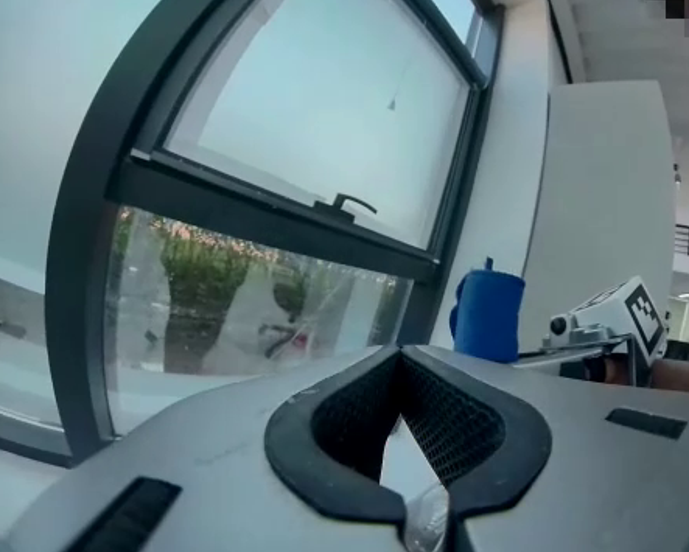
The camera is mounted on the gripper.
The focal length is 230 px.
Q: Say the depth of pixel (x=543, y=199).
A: about 54.7 cm
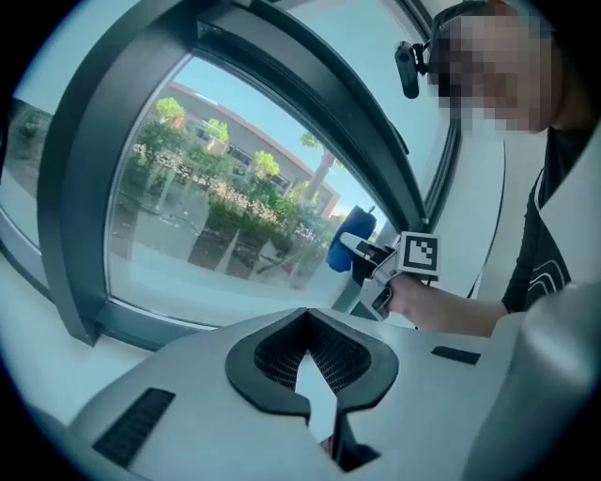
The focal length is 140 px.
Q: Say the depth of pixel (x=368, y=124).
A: about 22.9 cm
